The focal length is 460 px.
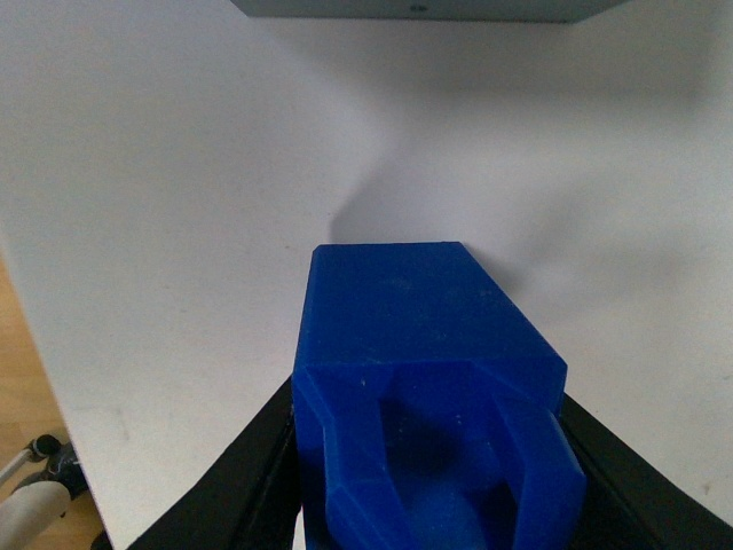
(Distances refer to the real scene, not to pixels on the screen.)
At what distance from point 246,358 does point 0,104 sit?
0.099 m

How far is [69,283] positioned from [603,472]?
0.150m

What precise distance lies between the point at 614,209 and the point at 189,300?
5.36 inches

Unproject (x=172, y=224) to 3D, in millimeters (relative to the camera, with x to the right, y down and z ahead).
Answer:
(-58, -17, 135)

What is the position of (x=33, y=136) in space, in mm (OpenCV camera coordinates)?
(-93, -40, 126)

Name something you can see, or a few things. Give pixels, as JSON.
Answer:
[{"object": "wooden floor", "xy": [17, 389]}]

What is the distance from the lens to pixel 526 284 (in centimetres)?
14.7

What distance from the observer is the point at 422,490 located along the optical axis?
0.239 feet

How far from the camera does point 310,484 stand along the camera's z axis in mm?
75

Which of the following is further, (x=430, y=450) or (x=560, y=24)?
(x=560, y=24)

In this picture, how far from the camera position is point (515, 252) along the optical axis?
0.468 ft

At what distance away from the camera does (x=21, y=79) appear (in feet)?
0.399

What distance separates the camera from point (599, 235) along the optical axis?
143mm

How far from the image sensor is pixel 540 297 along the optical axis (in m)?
0.149

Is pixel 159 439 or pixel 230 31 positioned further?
pixel 159 439

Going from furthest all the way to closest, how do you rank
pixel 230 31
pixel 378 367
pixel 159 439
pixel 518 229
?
pixel 159 439 > pixel 518 229 > pixel 230 31 > pixel 378 367

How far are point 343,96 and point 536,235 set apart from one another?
0.235 feet

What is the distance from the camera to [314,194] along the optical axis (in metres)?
0.133
